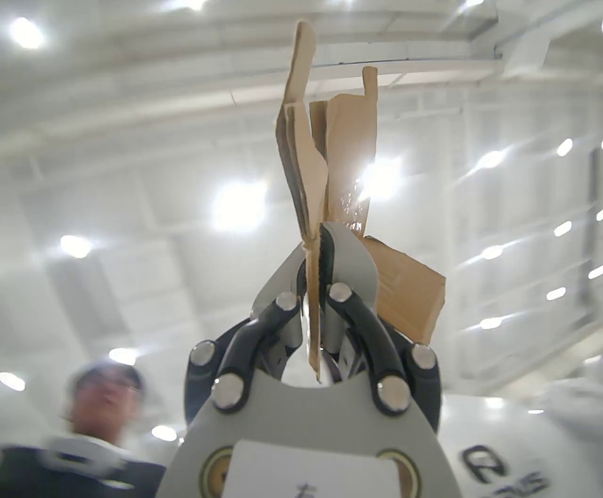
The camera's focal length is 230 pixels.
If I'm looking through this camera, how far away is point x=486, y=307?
429.2 centimeters
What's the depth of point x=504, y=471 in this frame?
15.3 centimeters
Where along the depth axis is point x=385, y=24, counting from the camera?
308.8 centimeters
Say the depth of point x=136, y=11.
234.0 centimeters
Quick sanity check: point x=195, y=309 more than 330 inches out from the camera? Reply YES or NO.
NO
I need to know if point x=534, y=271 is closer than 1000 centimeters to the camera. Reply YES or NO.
YES
